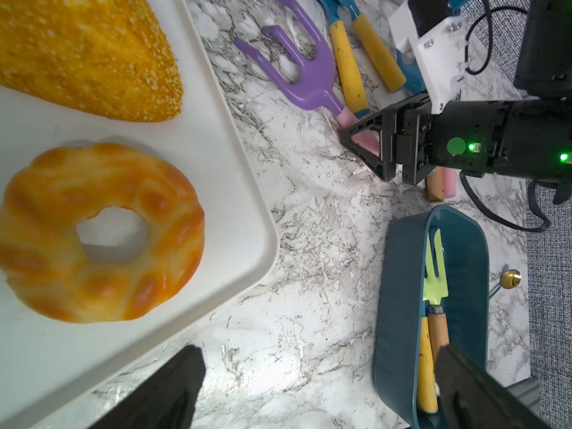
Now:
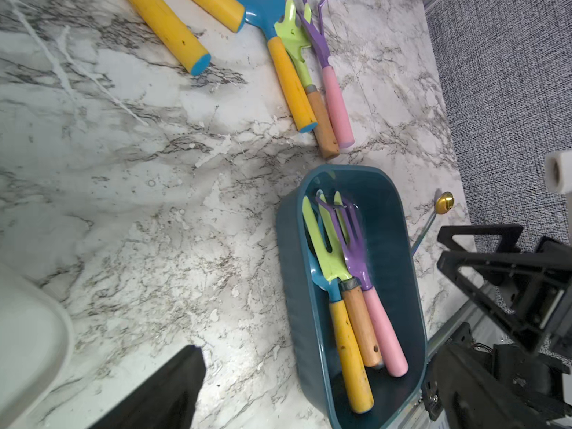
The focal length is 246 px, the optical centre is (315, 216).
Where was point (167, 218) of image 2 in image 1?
[330, 202]
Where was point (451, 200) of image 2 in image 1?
[518, 278]
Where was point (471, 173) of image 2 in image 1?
[538, 263]
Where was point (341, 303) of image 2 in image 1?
[426, 320]
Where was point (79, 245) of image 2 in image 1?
[286, 198]
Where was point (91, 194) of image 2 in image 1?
[300, 169]
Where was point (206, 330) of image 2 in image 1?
[330, 293]
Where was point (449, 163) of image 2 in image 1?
[520, 245]
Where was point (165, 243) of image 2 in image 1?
[325, 218]
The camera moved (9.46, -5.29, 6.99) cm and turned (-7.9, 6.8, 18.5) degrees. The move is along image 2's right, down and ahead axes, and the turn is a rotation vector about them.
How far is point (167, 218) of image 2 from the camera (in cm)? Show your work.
In image 1: (330, 202)
Lens distortion: small
Without the rotation = (330, 202) rotated by (7.9, -6.8, -18.5) degrees = (290, 169)
Parallax in x = 290 − 167 = 123 px
Pixels from centre = 290 − 315 = -25 px
Depth = (focal length × move right − pixels from centre × move ahead) / parallax = (246 × 9.46 − (-25) × 6.99) / 123 = (2327.16 − (-174.75)) / 123 = 2501.91 / 123 = 20.3 cm
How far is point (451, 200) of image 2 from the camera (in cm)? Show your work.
In image 1: (518, 278)
Lens distortion: small
Without the rotation = (518, 278) rotated by (7.9, -6.8, -18.5) degrees = (475, 183)
Parallax in x = 475 − 451 = 24 px
Pixels from centre = 475 − 315 = 160 px
Depth = (focal length × move right − pixels from centre × move ahead) / parallax = (246 × 9.46 − 160 × 6.99) / 24 = (2327.16 − 1118.4) / 24 = 1208.76 / 24 = 50.4 cm
